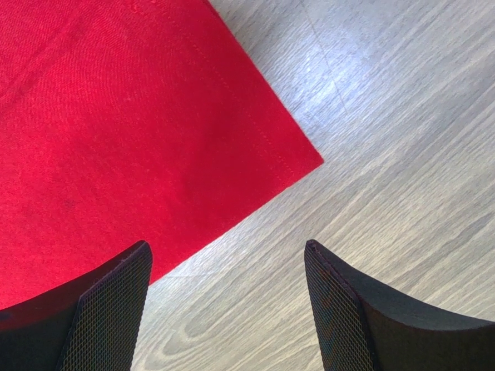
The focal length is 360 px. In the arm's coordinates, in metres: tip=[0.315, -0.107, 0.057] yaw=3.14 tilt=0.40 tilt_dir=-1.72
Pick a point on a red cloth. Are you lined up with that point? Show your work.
Red cloth: pixel (91, 131)
Going straight down, the gripper lands at: (225, 200)
Error right in the image ~ -0.061 m
Error up in the image ~ 0.040 m
Image right, in the arm's axes = (cos(yaw), sin(yaw)) = (cos(3.14), sin(3.14)) = (-1.000, 0.002)
Image up, in the arm's axes = (-sin(yaw), cos(yaw)) = (-0.002, -1.000)
Move = error right * image right + error up * image up = -0.061 * (-1.000, 0.002) + 0.040 * (-0.002, -1.000) = (0.061, -0.040) m
Goal = tip + move = (0.315, -0.107) + (0.061, -0.040) = (0.376, -0.147) m
Distance to move = sqrt(0.061**2 + (-0.040)**2) = 0.073 m
Lined up (within 0.02 m)? 0.073 >= 0.02, so no
